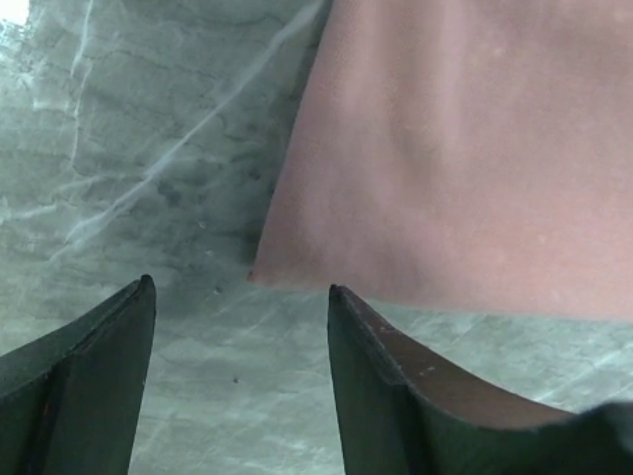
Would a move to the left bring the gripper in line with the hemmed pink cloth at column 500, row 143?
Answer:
no
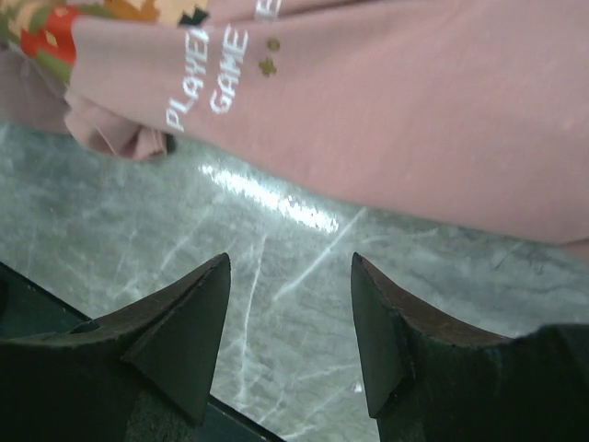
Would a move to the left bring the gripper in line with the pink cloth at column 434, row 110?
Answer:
no
